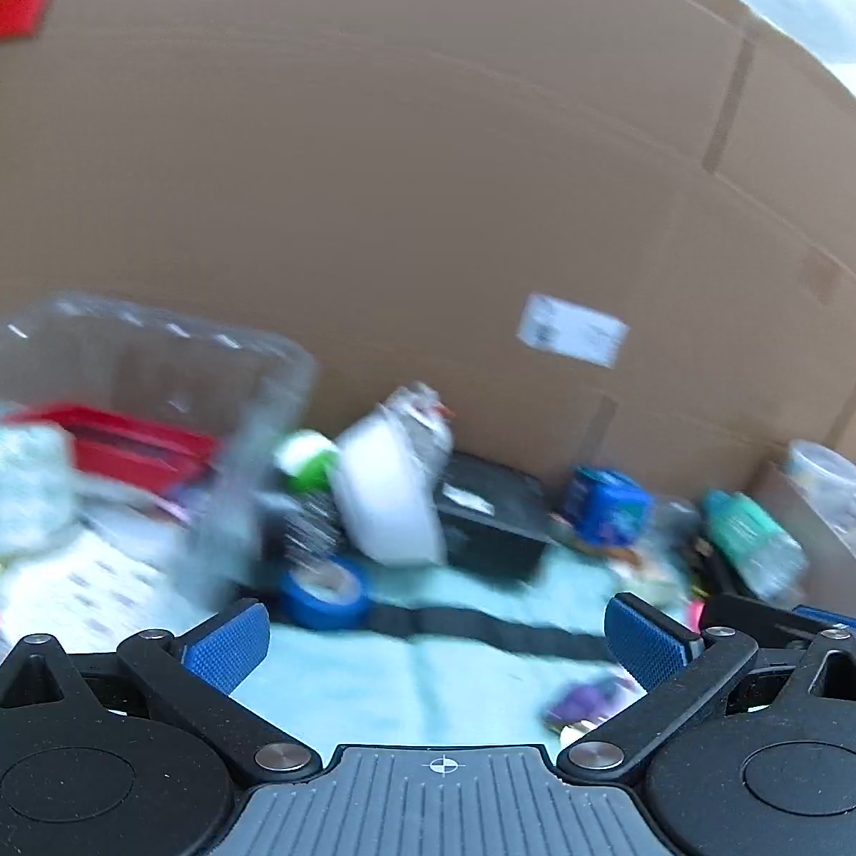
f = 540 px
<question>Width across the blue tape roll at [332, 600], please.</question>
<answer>5.3 centimeters</answer>
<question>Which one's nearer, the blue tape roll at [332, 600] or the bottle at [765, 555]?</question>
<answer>The blue tape roll</answer>
